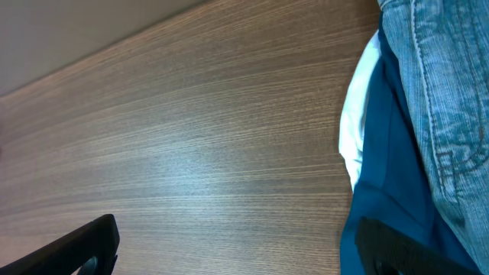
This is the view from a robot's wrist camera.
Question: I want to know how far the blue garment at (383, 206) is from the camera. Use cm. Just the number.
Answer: 19.2

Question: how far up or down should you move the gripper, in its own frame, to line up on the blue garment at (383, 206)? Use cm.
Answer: 5.8 down

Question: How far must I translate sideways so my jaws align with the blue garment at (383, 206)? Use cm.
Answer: 11.0 to the right

